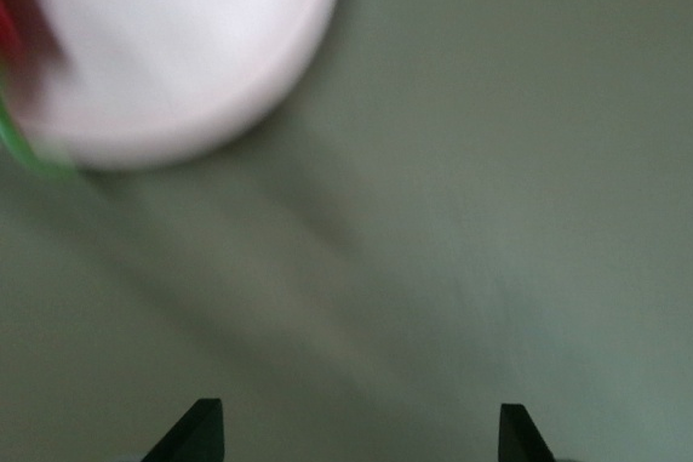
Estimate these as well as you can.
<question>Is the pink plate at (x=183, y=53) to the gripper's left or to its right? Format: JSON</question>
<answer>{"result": "left"}</answer>
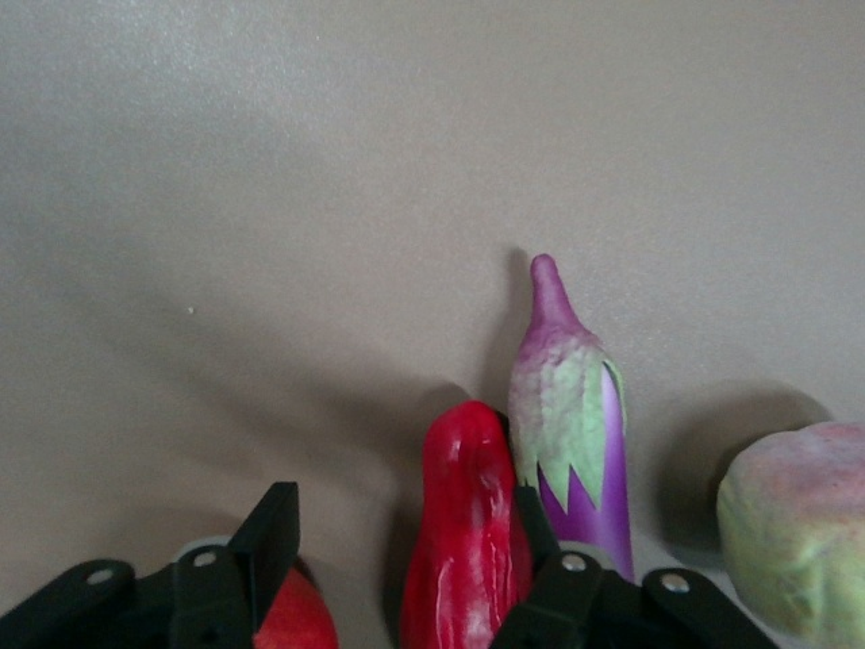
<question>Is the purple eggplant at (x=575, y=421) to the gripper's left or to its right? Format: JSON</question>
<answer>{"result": "right"}</answer>
